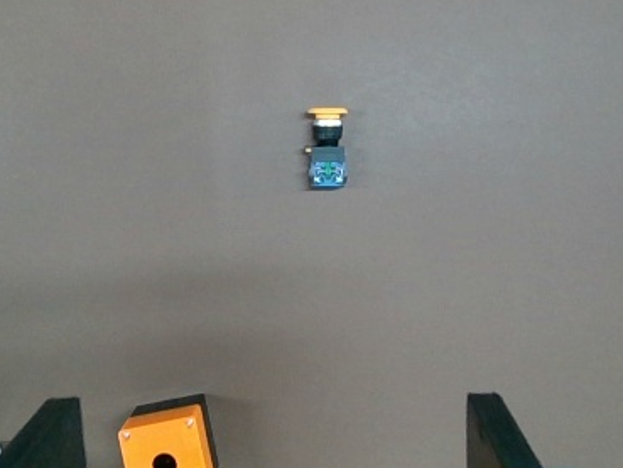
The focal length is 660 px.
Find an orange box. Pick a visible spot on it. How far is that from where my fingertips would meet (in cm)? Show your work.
Where the fingertips would meet: pixel (275, 408), depth ≈ 16.4 cm
Orange box: pixel (166, 438), depth ≈ 59.2 cm
Ahead = object depth - fingertip depth = 59.2 - 16.4 = 42.8 cm
Right of the fingertips ≈ -12.7 cm
Down from the fingertips ≈ 18.4 cm
Straight-line distance = sqrt(ahead^2 + right^2 + down^2) = sqrt(42.8^2 + (-12.7)^2 + 18.4^2) = 48.3 cm
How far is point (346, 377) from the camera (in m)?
0.654
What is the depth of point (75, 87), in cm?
64.4
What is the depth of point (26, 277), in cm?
64.6
